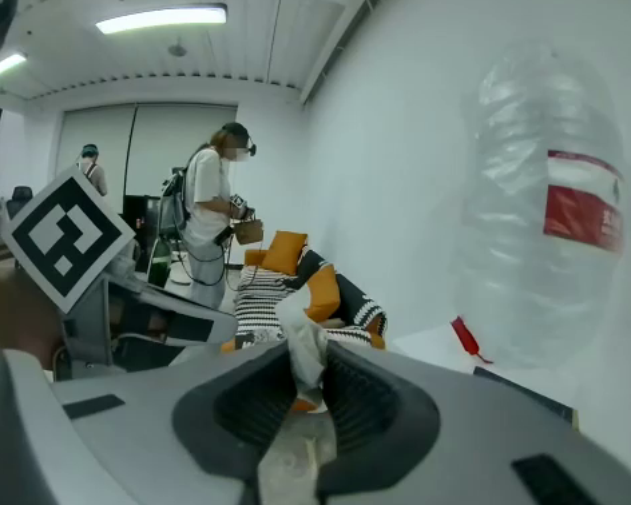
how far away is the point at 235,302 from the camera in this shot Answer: 128.9 cm from the camera.
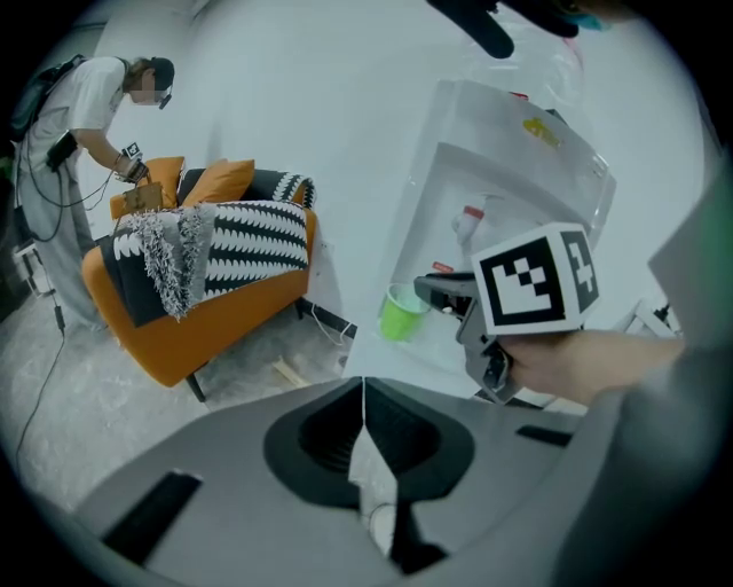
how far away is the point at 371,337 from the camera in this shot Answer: 34.1 cm from the camera.
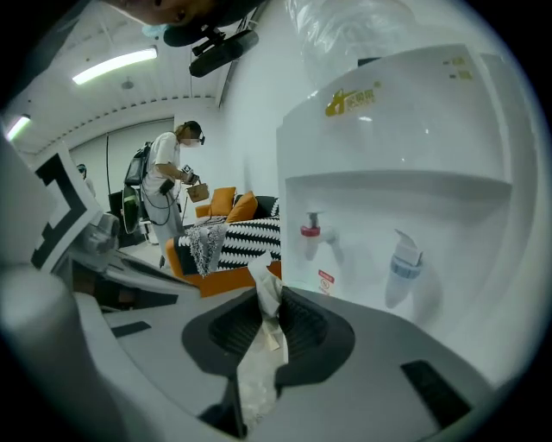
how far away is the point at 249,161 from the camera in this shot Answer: 126.7 cm from the camera.
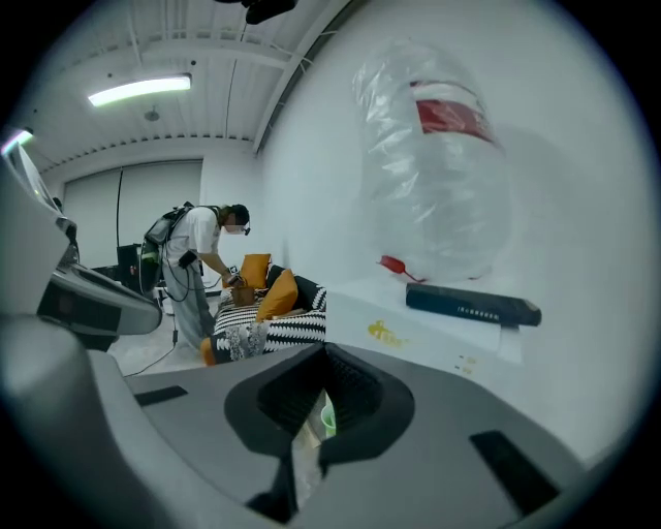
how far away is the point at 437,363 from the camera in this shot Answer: 13.2 cm from the camera.
